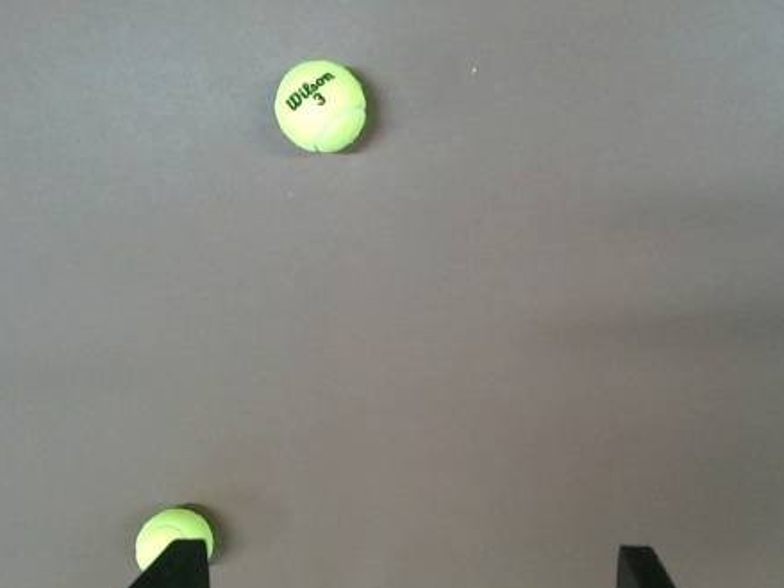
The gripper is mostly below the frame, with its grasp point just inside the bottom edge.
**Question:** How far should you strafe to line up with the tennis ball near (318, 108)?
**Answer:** 9.2 centimeters left.

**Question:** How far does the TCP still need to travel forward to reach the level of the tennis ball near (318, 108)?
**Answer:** 36.2 centimeters.

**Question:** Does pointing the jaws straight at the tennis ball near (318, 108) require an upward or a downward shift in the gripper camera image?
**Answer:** Up.

